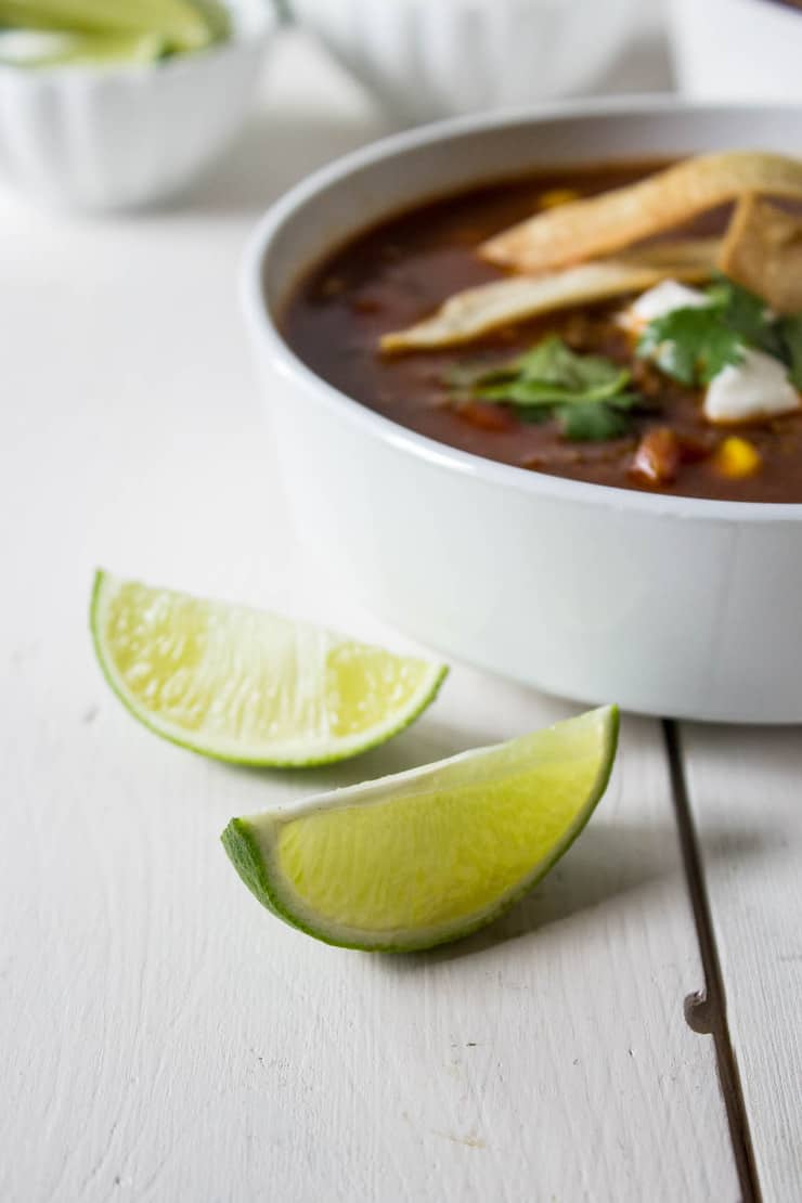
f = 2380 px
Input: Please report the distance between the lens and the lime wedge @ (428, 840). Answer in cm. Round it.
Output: 31 cm.
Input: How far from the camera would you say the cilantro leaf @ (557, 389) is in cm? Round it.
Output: 37 cm.
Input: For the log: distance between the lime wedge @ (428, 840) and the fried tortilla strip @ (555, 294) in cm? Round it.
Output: 12 cm.
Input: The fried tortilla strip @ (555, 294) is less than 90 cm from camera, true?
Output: Yes.
